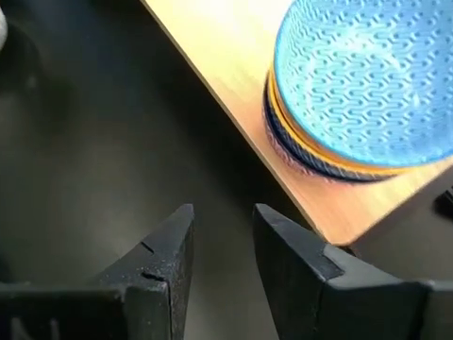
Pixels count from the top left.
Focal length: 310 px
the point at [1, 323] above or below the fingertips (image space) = Below.
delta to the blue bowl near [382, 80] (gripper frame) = Right: 9.4 centimeters, up: 4.3 centimeters, forward: 8.6 centimeters.
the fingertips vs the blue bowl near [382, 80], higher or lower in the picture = Lower.
